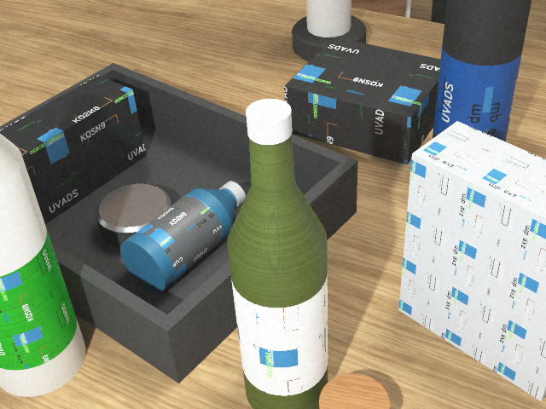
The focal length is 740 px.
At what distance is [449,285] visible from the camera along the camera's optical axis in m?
0.667

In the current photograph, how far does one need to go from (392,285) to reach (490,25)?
29.0 centimetres

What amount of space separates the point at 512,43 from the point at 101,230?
492mm

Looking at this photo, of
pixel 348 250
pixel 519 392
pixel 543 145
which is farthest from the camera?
pixel 543 145

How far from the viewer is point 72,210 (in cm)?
88.9

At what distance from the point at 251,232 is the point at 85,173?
1.387 feet

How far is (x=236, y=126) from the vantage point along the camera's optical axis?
2.943 ft

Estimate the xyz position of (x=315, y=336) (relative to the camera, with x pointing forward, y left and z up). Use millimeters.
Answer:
(594, -34, -107)

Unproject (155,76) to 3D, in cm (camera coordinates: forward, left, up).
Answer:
(113.2, 18.0, 19.7)

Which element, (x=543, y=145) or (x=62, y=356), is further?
(x=543, y=145)

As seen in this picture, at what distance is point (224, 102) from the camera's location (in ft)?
3.489

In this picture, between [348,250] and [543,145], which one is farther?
[543,145]

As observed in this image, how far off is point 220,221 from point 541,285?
1.119 ft

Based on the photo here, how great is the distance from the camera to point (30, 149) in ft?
2.674

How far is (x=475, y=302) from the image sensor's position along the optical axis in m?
0.652

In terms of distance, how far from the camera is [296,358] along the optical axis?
0.596 metres

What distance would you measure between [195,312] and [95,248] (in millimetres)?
219

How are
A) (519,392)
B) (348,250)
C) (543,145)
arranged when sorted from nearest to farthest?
(519,392), (348,250), (543,145)

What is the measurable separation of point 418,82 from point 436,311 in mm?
354

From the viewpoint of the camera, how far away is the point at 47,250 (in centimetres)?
62.4

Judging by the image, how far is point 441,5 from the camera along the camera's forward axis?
2.239m

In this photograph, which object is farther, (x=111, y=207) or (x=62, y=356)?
(x=111, y=207)

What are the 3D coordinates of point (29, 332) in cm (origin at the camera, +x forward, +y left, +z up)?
(63.7, 21.0, -11.1)
